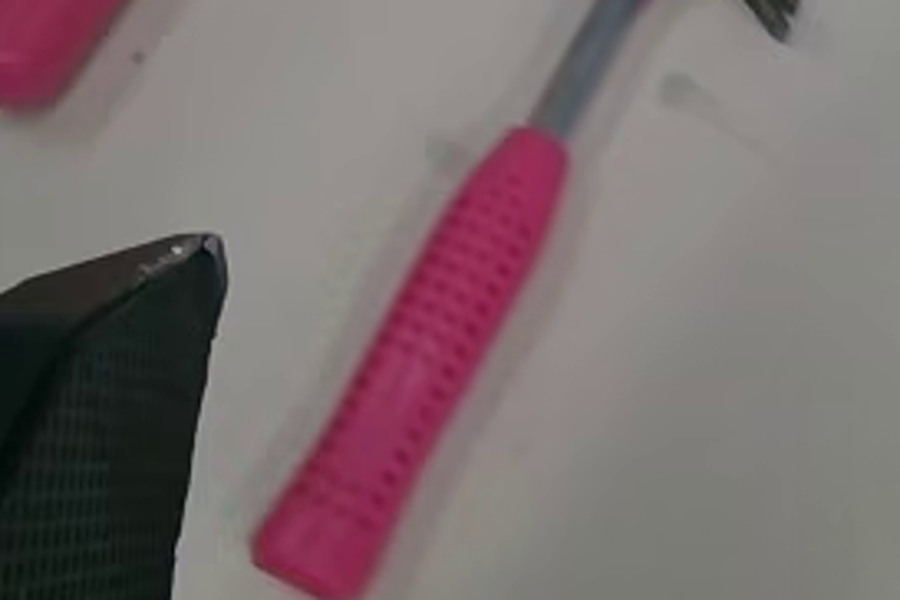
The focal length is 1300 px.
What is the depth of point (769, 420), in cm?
27.0
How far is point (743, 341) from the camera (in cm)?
27.8
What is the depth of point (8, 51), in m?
0.274
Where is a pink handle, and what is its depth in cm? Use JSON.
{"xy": [321, 539], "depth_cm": 23.9}
